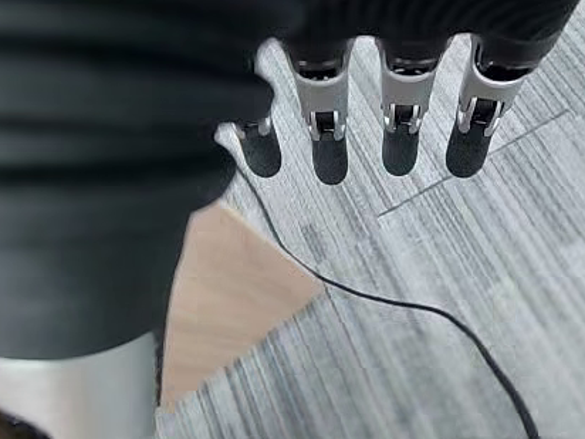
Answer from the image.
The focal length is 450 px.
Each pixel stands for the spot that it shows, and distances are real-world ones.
distance from point [296, 341] to point [374, 291]? Reply in plain English.

Straight-line distance, point [296, 341] to point [374, 291]: 13.9 cm.

From point [513, 176], how far is point [371, 412]? Reply in plain English.

Point [513, 176] and point [371, 412] are 39.2 cm apart.

Is point [95, 27] nearer to the point the photo was taken from than point [374, 291]? (Y/N)

Y

How far does the camera sit from point [513, 176]? Reply in plain English.

The range from the camera to point [513, 176] is 64.9 cm.

Give the depth of point [371, 412] relative to the camera. Reply in plain English.

The distance from the camera to point [371, 412] is 58.8 cm.

Find the depth of point [376, 345]. Reply in plain English.

In this image, the depth of point [376, 345] is roughly 61.9 cm.

How far would I have to move to get from point [376, 345] to point [95, 27] in a straight line? Reply in plain English.

Straight-line distance, point [376, 345] to point [95, 27]: 61.9 cm.

